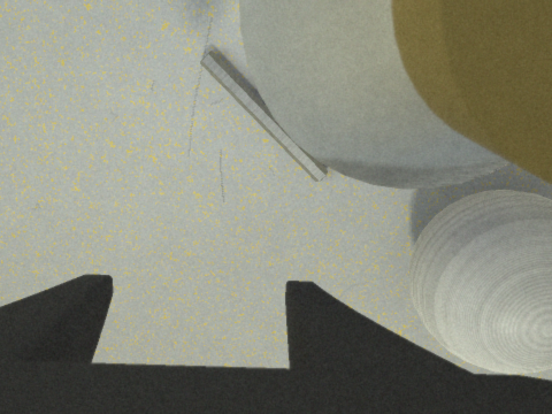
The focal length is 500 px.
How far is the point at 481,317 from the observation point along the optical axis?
0.163 meters

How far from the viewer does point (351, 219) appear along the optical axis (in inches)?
8.53

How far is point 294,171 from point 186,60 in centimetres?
6.2

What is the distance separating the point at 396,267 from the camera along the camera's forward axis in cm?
22.5

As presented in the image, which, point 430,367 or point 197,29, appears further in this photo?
point 197,29

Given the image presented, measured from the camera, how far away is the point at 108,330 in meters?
0.234

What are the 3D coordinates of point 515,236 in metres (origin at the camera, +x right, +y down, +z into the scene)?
(0.076, 0.009, 0.162)

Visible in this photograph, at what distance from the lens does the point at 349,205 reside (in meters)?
0.215

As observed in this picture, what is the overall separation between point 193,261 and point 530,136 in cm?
19.8

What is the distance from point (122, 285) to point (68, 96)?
87mm

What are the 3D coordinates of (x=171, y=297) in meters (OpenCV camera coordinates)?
(-0.048, 0.042, 0.229)

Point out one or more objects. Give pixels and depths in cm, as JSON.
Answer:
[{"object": "bottle", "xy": [462, 70], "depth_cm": 3.3}, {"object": "ball", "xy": [511, 282], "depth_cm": 15.8}]

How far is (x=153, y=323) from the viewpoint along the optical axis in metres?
0.233

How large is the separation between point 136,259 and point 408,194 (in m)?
0.123

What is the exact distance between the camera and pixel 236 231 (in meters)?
0.218

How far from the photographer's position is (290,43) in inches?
2.67
